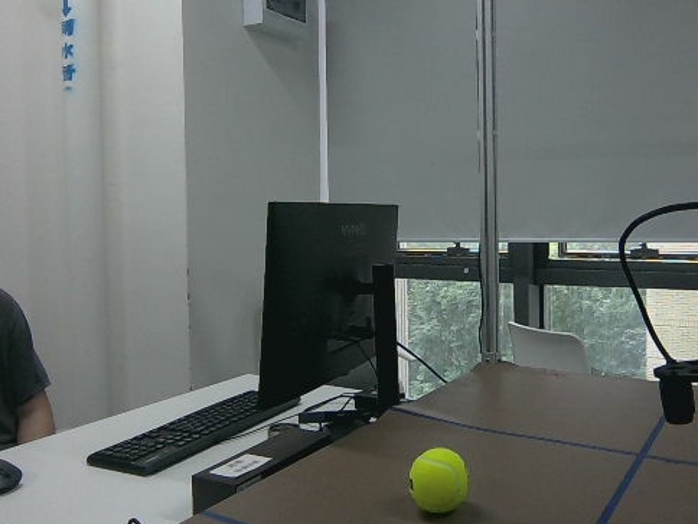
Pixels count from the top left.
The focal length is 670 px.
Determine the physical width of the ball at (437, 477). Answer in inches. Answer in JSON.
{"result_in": 2.5}

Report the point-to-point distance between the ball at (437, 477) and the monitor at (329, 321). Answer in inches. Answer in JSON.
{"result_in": 19.2}

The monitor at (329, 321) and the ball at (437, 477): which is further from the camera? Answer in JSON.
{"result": "monitor"}

